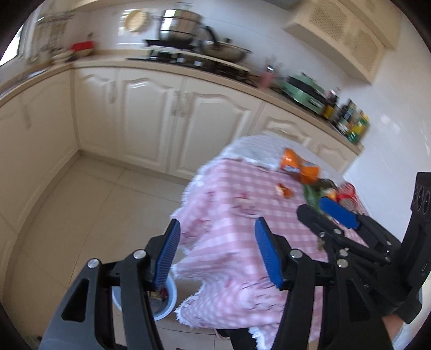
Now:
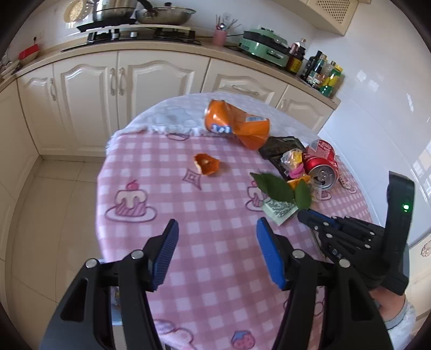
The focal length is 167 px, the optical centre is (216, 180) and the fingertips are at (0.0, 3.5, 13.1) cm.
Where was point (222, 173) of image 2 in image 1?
[291, 197]
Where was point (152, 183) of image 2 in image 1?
[255, 196]
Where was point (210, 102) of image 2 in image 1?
[284, 149]
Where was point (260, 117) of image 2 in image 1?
[312, 163]
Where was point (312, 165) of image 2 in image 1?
[341, 200]
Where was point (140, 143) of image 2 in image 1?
[240, 168]
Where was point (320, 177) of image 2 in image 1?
[347, 207]
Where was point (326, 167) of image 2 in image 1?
[350, 201]
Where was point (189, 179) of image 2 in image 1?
[276, 198]
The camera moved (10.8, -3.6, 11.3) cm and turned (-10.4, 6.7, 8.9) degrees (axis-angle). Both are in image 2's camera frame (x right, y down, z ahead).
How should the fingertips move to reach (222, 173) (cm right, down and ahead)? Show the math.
Match in image 1: (291, 197)
Lens distortion: too large to triangulate
Estimated depth ≈ 22.2 cm
Right of the camera = (x - centre x) · depth / focal length = (222 - 216) · 22.2 / 167 = 0.8 cm
Down from the camera = (y - centre y) · depth / focal length = (173 - 180) · 22.2 / 167 = -0.9 cm
Offset = (right, down, depth) - fingertips = (0.8, -0.9, 22.2) - (0.0, 3.5, 13.1) = (0.8, -4.4, 9.1) cm
Would the fingertips close on that exact spot? no
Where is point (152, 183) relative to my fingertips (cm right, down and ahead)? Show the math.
Match in image 1: (255, 196)
Lens distortion: small
Corrected for the turn = (255, 196) rotated by (10.4, -6.7, -8.9) degrees = (235, 161)
Shift in x = 235 - 152 = 83 px
Pixels from centre = 235 - 216 = 19 px
Depth = (focal length · move right - pixels from centre · move ahead) / shift = (167 · 10.8 - 19 · 11.3) / 83 = (1803.6 - 214.7) / 83 = 1588.9 / 83 = 19.1 cm
Right of the camera ≈ -7.7 cm
Down from the camera ≈ 0.4 cm
Offset = (right, down, depth) - fingertips = (-7.7, 0.4, 19.1) - (0.0, 3.5, 13.1) = (-7.7, -3.1, 6.0) cm
Would the fingertips close on that exact spot? no
